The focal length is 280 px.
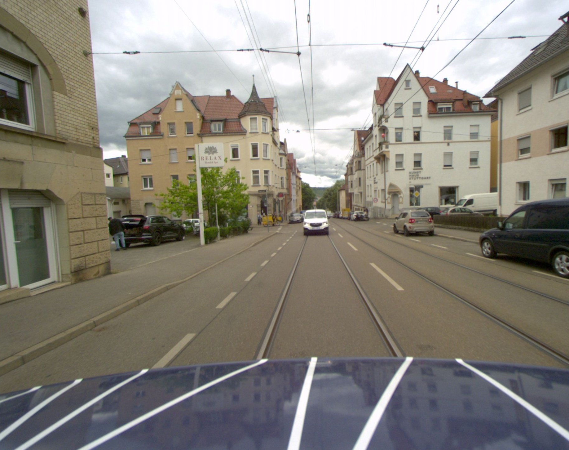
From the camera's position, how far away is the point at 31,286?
6.69 metres

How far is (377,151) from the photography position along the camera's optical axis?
120 ft

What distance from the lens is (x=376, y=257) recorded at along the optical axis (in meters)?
10.2

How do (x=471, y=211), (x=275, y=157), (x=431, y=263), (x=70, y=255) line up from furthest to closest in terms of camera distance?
(x=275, y=157) → (x=471, y=211) → (x=431, y=263) → (x=70, y=255)

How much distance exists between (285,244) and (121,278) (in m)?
8.85

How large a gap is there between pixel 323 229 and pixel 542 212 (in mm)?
14513

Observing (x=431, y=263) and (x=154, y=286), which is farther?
(x=431, y=263)

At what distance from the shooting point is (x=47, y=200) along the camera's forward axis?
658 centimetres

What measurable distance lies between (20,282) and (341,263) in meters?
7.98

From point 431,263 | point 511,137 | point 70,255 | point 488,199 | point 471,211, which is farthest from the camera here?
point 488,199

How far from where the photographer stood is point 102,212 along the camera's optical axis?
26.4 ft

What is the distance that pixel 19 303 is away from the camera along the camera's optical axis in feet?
19.7

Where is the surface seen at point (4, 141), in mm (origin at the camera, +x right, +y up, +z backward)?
(-5047, 1540, -5732)

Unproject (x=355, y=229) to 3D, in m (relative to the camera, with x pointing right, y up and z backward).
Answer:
(6.45, -0.44, -24.46)

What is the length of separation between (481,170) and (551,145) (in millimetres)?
19627

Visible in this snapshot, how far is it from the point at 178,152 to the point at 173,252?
2548cm

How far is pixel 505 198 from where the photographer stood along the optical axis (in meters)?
18.0

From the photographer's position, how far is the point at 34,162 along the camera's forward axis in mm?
6282

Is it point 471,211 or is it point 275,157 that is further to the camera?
point 275,157

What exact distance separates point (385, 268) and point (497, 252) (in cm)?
320

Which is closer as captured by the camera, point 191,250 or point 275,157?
point 191,250

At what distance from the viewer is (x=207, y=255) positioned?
1254 cm

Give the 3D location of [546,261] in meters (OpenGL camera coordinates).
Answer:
(5.96, -0.83, -5.79)
